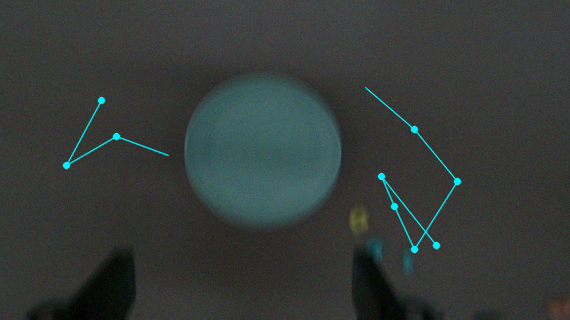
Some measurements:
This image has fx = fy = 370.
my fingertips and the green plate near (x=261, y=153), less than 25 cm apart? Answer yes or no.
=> No
